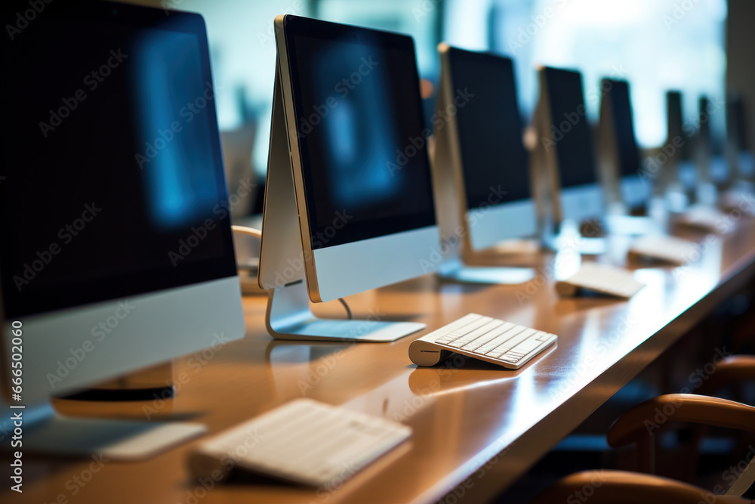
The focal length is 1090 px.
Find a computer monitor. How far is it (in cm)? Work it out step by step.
Pixel: (343, 176)
Endpoints: (338, 337), (349, 26)
Apparent span = √((349 − 338)² + (337 − 26)²) = 311 px
Physical span ≈ 45.6 cm
Depth = focal length × physical span / apparent span = 1090 × 45.6 / 311 = 159.8 cm
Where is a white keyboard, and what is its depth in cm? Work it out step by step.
Pixel: (300, 444)
Endpoints: (190, 455), (411, 434)
Apparent span = √((411 − 190)² + (455 − 434)²) = 222 px
Physical span ≈ 22.6 cm
Depth = focal length × physical span / apparent span = 1090 × 22.6 / 222 = 111.0 cm
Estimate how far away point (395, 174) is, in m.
1.723
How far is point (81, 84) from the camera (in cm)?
120.5
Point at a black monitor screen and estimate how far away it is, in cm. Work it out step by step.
Pixel: (359, 131)
Endpoints: (339, 25), (377, 236)
Apparent span = √((377 − 339)² + (236 − 25)²) = 214 px
Physical span ≈ 31.9 cm
Depth = focal length × physical span / apparent span = 1090 × 31.9 / 214 = 162.5 cm
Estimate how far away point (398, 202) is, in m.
1.718
